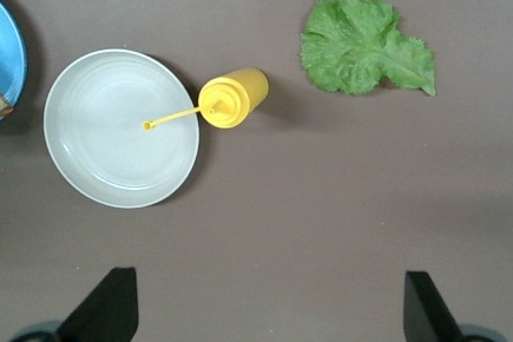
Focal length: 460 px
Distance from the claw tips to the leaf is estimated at thirty-nine centimetres.
